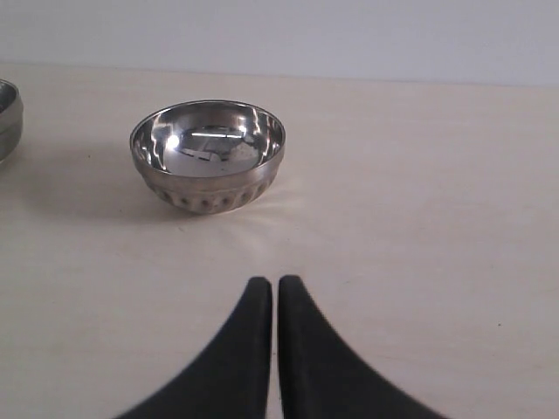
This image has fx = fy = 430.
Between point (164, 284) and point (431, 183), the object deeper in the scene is point (431, 183).
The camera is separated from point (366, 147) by 19.7 inches.
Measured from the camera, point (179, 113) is 16.7 inches away.
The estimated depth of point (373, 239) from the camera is 14.8 inches.
